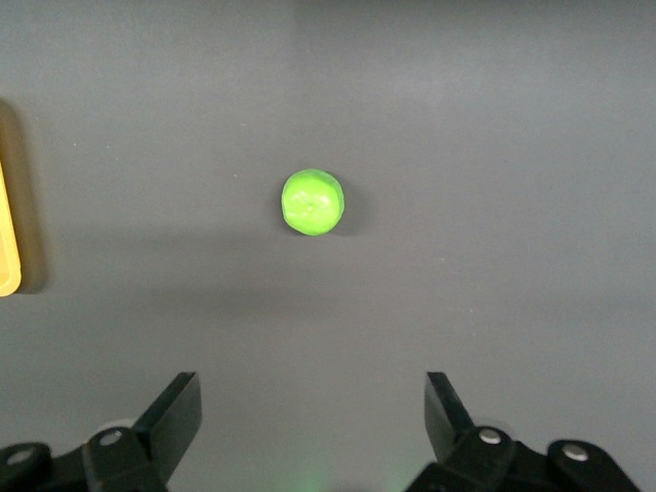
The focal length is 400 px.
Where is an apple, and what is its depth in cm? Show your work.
Location: (314, 201)
Opposite edges: (313, 169), (313, 236)
Span in the image = 236 - 169 = 67 px
Real span ≈ 7.7 cm
Depth = focal length × real span / span in the image = 400 × 7.7 / 67 = 46.0 cm
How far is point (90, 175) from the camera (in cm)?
50.6
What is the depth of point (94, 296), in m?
0.552
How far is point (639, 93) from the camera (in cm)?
45.8
